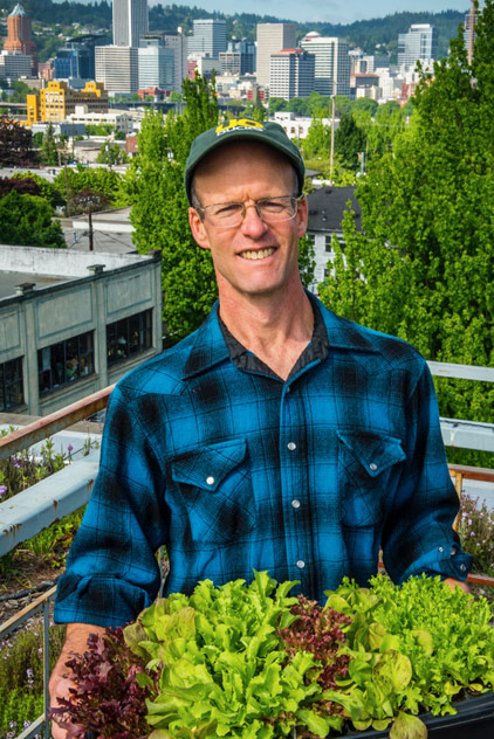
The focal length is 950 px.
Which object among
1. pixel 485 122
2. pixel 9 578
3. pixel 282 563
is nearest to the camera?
pixel 282 563

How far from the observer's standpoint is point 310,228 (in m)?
64.1

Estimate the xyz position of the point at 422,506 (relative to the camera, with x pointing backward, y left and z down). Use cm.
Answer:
(-242, -45, 35)

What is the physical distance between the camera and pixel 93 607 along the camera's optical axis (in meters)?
2.18

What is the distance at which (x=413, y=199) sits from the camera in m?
17.4

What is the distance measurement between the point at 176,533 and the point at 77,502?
2.34 meters

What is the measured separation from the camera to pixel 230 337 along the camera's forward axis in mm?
2418

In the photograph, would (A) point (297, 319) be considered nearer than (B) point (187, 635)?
No

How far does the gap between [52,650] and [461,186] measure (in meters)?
13.9

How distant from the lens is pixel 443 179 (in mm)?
16906

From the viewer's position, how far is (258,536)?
2.27 meters

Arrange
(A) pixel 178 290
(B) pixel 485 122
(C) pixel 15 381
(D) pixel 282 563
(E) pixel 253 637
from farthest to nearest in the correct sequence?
(A) pixel 178 290 > (C) pixel 15 381 > (B) pixel 485 122 > (D) pixel 282 563 > (E) pixel 253 637

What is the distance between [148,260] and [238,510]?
38106mm

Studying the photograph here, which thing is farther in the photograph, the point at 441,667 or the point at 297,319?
the point at 297,319

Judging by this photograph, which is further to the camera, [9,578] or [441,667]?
[9,578]

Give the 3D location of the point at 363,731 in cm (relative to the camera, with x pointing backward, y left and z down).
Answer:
(-183, -23, 71)

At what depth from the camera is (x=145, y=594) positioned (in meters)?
2.27

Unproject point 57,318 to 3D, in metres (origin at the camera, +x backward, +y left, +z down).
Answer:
(-34.36, 6.79, -1.82)

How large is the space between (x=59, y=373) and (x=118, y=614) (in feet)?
112

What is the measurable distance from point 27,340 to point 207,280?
13712mm

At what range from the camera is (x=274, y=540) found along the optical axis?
2270 millimetres

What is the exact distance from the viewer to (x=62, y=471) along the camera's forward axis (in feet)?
15.8

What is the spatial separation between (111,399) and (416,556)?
2.81 feet
